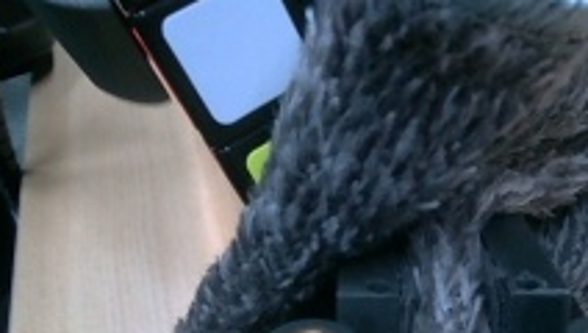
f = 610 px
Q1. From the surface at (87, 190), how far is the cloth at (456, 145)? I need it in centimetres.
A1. 24.0 centimeters

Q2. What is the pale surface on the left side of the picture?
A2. A light wooden surface.

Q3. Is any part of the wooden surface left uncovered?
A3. Yes, on the left.

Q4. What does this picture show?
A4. A fluffy dark grey, fur-like object fills much of a close-up view, partly covering a black object with coloured squares, with a light wooden surface on the left.

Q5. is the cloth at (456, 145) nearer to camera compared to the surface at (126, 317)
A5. Yes

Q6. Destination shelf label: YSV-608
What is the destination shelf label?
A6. The destination shelf label is YSV-608.

